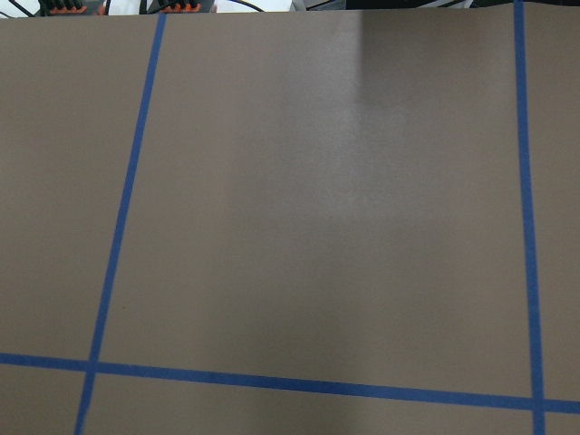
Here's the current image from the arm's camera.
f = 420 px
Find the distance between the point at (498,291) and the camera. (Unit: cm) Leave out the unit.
38
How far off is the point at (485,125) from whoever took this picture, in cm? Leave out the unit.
42
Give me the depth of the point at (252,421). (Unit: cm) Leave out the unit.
37
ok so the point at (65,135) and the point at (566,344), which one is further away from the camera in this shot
point at (65,135)
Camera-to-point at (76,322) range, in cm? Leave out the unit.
41
